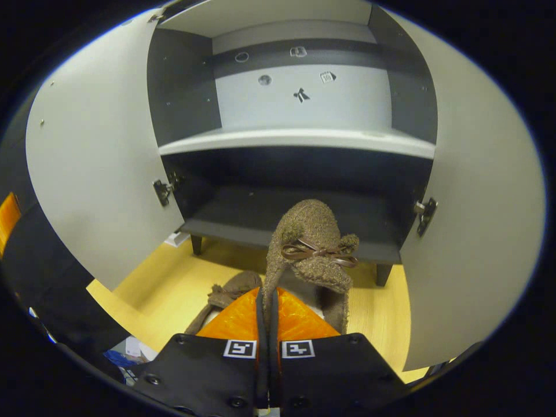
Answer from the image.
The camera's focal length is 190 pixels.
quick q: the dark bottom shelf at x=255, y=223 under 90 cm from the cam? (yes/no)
Yes

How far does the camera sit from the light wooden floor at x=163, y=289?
The camera is 34.9 cm from the light wooden floor at x=163, y=289.

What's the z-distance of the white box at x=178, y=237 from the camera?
50.1 cm, roughly.

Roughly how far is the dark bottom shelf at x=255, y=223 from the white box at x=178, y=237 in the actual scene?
They're about 28.7 cm apart.

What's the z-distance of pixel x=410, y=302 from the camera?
17.3 cm.

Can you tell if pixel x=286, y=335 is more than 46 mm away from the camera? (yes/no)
Yes

